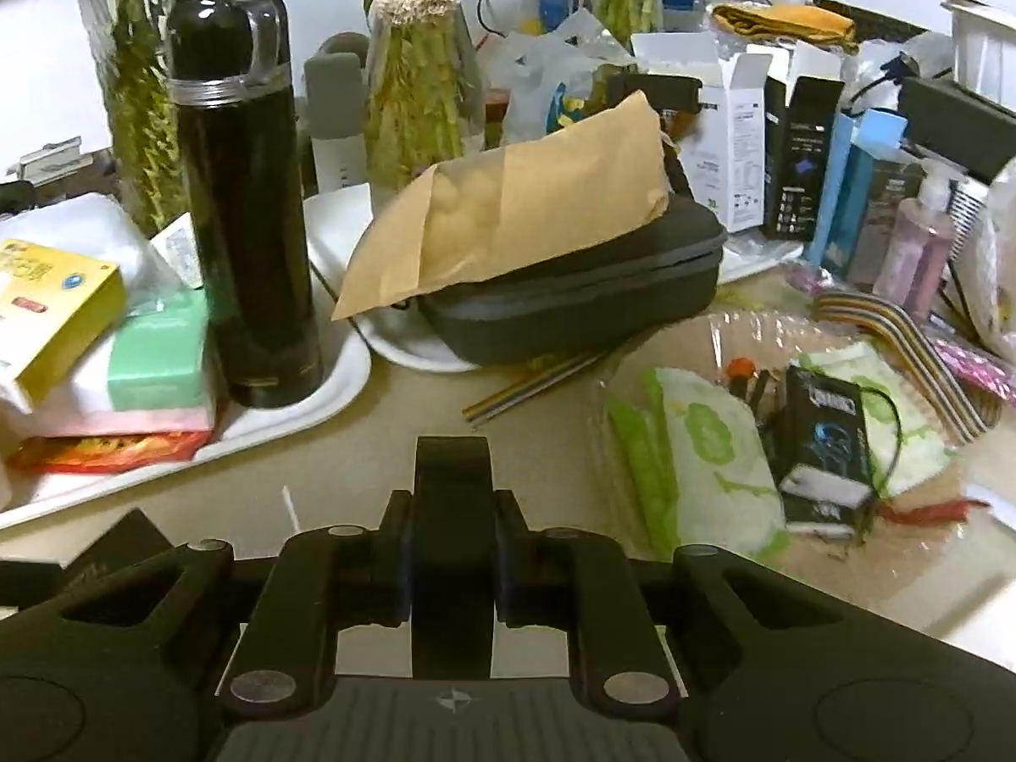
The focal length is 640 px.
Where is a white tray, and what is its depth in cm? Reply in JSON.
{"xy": [325, 392], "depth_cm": 37.5}
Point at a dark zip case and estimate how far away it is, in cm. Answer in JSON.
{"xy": [580, 291], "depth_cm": 35.8}
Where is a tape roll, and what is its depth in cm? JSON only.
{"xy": [452, 528], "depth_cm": 10.2}
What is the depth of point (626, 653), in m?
0.06
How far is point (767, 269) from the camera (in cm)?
49.2
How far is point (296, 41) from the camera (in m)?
0.85
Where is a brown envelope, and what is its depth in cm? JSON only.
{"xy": [520, 206], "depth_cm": 34.6}
